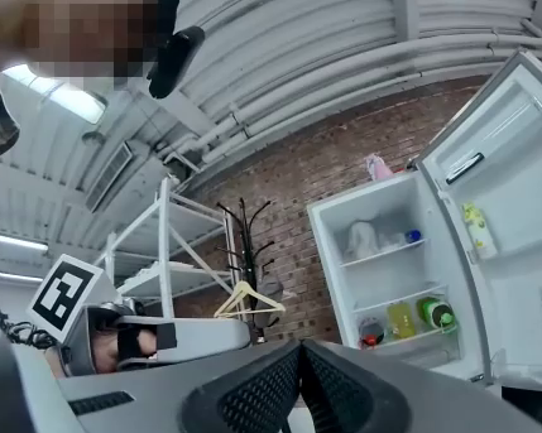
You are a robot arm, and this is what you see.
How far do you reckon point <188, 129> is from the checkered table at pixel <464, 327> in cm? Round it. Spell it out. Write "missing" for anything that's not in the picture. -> missing
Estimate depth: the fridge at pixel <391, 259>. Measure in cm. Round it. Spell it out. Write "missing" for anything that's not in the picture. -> ninety-one centimetres
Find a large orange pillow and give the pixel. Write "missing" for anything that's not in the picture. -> missing
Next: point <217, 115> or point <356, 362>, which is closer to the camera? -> point <356, 362>
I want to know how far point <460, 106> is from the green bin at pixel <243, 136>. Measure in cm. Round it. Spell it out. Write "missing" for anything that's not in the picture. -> missing
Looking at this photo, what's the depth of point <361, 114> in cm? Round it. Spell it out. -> one hundred forty-six centimetres
